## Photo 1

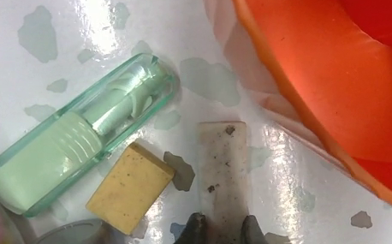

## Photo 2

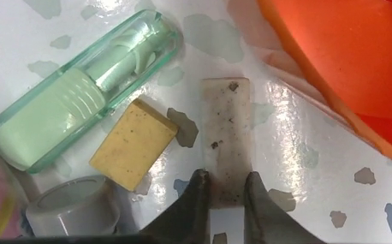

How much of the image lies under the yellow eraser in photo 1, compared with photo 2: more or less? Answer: Less
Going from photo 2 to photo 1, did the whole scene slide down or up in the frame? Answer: Down
